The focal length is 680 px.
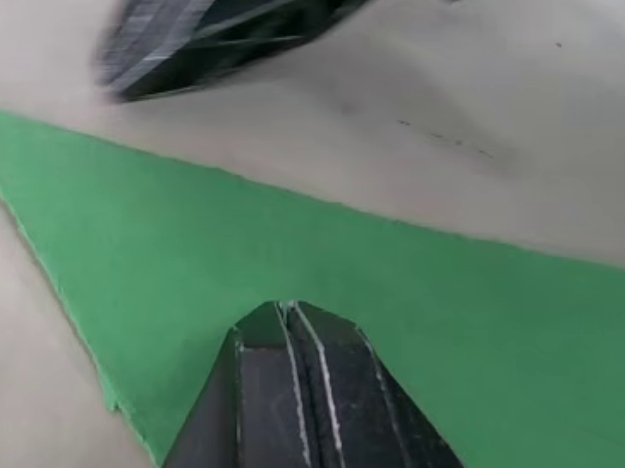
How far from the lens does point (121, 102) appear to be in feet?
0.400

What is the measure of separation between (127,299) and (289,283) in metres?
0.025

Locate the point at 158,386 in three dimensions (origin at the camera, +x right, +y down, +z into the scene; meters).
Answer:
(-0.021, 0.021, 0.090)

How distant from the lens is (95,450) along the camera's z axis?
0.086 m

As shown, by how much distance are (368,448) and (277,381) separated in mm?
11

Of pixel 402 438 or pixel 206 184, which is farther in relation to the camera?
pixel 206 184

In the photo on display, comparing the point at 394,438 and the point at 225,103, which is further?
the point at 225,103

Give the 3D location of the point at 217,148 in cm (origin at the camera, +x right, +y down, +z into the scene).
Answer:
(-1.7, -1.5, 12.3)

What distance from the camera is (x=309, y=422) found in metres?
0.065

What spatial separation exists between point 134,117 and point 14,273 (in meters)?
0.038

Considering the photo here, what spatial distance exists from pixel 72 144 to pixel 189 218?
2.6cm

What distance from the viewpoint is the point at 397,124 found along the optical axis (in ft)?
0.468

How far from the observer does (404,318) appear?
0.358 feet

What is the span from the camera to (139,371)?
0.299 ft

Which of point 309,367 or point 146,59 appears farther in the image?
point 146,59

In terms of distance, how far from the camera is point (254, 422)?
0.064 meters

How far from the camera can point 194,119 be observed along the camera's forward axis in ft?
0.409

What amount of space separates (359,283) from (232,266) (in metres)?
0.021

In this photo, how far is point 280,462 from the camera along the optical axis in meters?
0.061

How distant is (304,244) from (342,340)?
3.7 centimetres

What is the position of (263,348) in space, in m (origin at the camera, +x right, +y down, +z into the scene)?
(-0.005, 0.013, 0.073)
